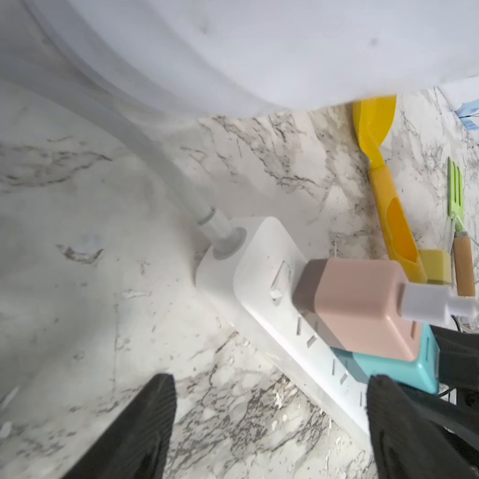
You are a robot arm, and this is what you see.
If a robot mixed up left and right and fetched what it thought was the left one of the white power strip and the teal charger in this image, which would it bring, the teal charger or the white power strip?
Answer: The teal charger.
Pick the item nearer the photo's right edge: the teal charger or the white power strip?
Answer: The teal charger.
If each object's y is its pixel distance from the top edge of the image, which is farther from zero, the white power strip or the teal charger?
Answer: The teal charger.
